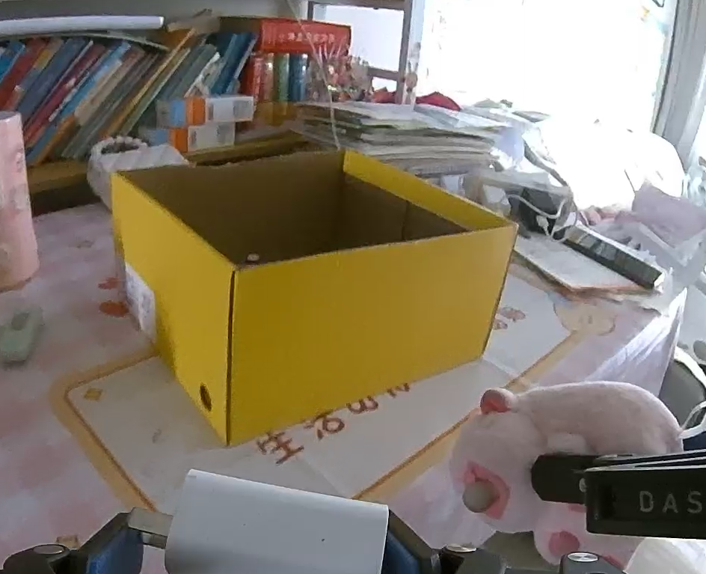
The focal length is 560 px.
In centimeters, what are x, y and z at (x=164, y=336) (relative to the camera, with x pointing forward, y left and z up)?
(38.1, 13.3, -3.3)

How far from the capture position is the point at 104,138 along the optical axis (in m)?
0.753

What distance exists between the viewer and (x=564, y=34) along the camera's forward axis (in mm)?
1977

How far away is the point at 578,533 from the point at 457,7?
1630mm

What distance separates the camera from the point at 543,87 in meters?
2.001

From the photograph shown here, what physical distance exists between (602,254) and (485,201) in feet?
0.594

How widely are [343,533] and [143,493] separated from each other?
211 millimetres

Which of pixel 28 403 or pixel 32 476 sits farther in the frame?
pixel 28 403

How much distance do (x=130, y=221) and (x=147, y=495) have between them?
0.696ft

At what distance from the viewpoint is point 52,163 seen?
71.1 cm

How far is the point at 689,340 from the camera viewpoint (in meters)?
1.253

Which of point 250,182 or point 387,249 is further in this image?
point 250,182

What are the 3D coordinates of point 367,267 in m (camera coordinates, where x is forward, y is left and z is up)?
(0.328, -0.009, 0.011)

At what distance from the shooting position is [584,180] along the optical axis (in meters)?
1.864

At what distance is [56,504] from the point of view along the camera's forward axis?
0.843 feet

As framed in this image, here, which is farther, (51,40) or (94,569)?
(51,40)

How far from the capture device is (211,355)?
12.37 inches
